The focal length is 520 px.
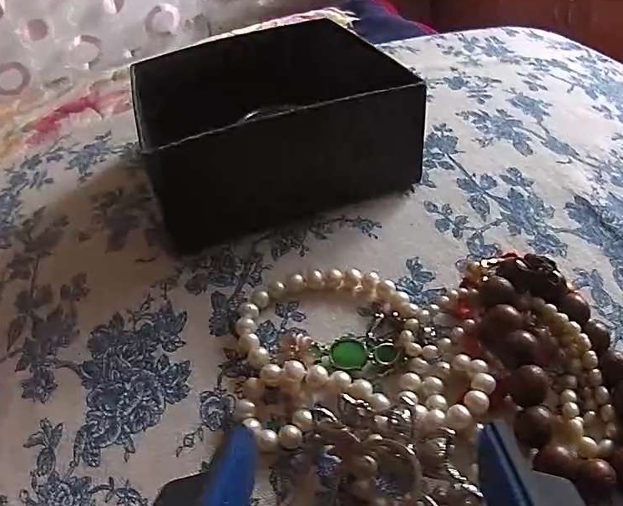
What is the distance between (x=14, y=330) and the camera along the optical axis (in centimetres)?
21.1

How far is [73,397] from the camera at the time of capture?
0.181 metres

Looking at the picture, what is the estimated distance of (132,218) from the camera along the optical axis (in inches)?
10.34

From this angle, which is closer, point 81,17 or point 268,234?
point 268,234

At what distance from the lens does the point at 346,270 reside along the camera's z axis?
217mm

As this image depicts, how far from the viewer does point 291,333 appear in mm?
193

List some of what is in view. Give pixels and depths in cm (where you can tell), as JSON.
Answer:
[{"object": "blue-flowered cloth", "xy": [36, 371], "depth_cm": 19.2}, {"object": "open black box", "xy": [278, 137], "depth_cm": 21.2}, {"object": "brown wooden bead bracelet", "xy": [612, 387]}, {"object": "green pendant", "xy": [349, 356], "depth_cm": 17.7}]

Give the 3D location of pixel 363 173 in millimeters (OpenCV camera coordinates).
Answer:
(24, -38, 240)

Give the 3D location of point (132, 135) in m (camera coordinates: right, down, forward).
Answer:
(-0.125, -0.083, 0.337)

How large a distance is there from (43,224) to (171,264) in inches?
4.08

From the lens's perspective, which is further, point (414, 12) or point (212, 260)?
point (414, 12)

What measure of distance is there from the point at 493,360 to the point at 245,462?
0.097m

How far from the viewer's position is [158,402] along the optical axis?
0.176 m

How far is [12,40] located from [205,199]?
6.526 ft

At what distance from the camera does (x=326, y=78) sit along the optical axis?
12.48 inches

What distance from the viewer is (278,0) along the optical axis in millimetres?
2013

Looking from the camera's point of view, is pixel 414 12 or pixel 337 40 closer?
pixel 337 40

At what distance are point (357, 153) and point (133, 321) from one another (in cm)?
12.3
